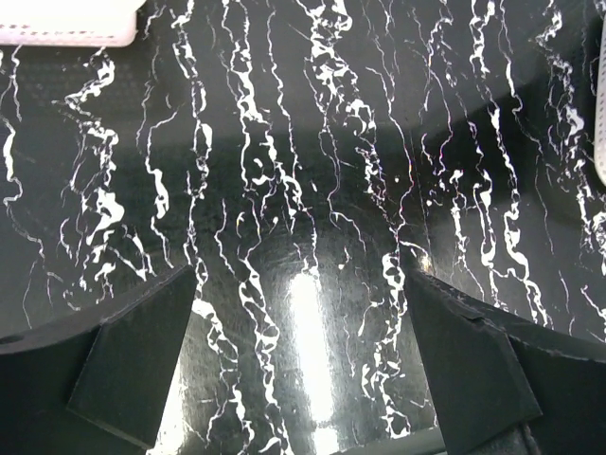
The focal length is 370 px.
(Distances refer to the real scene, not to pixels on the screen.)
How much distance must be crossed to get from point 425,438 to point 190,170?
1.303 ft

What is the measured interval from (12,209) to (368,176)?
0.38 metres

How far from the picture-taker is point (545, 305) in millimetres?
461

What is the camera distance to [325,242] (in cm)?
41.9

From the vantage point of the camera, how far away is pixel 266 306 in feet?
1.30

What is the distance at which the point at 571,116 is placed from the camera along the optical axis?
50.7cm

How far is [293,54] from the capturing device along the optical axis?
0.44 m

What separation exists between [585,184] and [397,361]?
0.36 metres

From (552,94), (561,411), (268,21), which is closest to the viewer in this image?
(561,411)

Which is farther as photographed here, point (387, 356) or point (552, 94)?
point (552, 94)

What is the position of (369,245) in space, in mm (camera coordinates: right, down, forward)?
(76, 16, 428)

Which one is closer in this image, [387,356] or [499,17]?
[387,356]

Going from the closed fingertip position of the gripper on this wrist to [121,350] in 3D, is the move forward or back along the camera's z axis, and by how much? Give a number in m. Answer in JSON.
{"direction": "back", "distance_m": 0.057}

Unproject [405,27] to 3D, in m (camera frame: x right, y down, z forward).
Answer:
(0.132, -0.264, 0.476)

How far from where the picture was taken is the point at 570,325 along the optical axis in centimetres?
46.4

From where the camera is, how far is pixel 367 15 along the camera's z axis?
46.7 cm

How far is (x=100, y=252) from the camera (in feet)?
1.23

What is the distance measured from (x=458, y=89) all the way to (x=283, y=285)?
340 millimetres

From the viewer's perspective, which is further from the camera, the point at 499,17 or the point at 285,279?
the point at 499,17

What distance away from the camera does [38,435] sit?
0.222ft

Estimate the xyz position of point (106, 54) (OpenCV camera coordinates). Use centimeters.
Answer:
(-21.7, -19.3, 40.0)

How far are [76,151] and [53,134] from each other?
0.03m

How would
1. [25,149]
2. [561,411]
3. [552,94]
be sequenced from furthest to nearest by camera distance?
[552,94] → [25,149] → [561,411]

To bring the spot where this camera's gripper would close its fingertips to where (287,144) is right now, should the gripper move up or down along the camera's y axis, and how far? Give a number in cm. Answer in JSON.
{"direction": "up", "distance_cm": 11.9}

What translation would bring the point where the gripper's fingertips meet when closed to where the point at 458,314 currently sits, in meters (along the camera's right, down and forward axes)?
(0.044, 0.003, -0.049)

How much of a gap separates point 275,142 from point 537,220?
35.1cm

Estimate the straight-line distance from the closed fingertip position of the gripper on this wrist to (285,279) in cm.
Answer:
25.9
